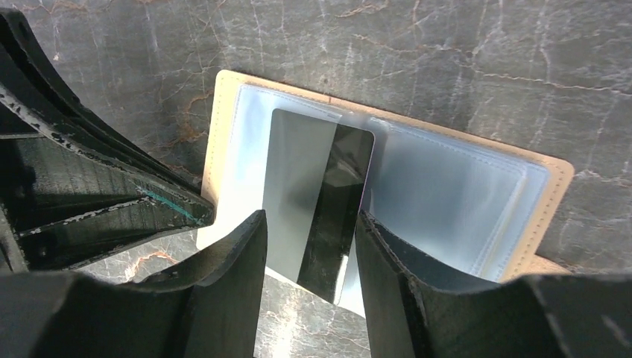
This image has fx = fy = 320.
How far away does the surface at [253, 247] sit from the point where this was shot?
0.112m.
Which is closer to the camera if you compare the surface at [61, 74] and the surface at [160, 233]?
The surface at [160, 233].
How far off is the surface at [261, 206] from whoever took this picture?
0.173m.
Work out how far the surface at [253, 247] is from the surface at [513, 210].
0.107m.
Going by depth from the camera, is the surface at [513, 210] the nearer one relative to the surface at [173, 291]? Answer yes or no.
No.
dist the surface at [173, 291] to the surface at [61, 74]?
0.221m.
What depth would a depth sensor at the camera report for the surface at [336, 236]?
0.158m.
